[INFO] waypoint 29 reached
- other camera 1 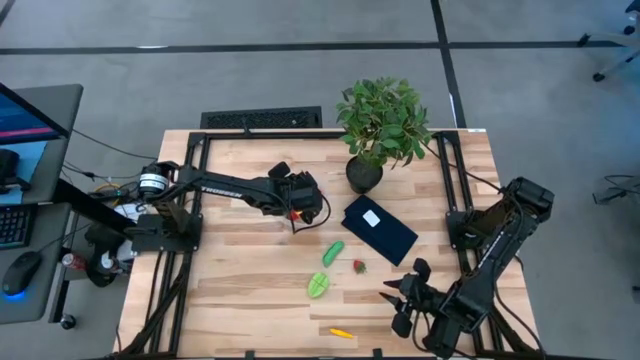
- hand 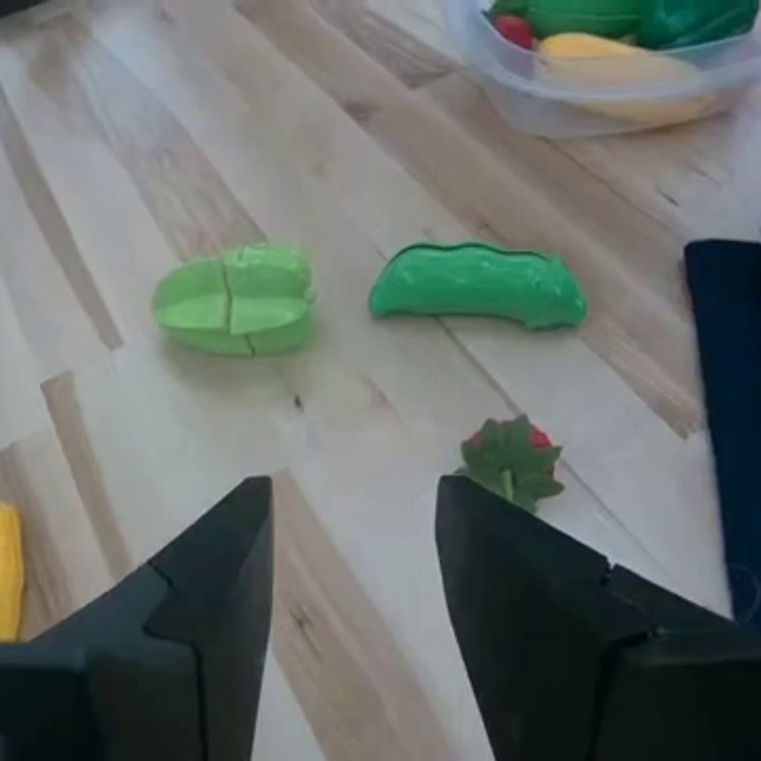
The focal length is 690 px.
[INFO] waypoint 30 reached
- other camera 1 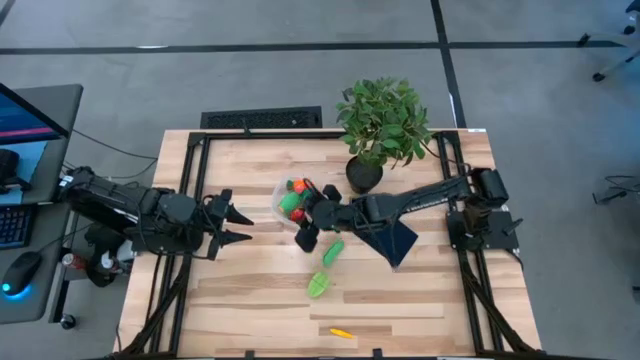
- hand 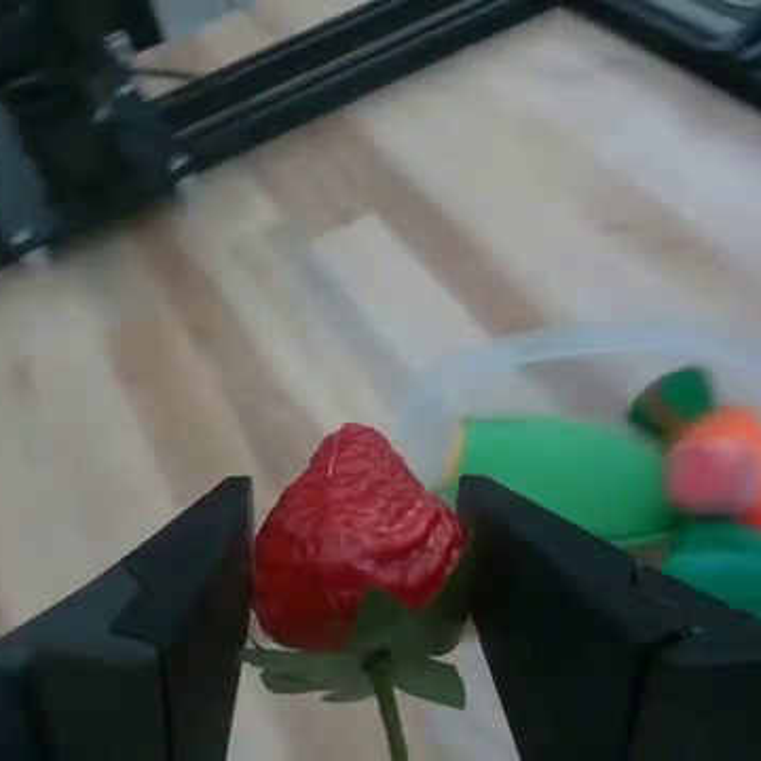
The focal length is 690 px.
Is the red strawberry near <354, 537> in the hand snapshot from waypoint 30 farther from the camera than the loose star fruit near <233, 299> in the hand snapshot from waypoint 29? No
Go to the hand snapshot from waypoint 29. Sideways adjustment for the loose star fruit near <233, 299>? Left 3.6cm
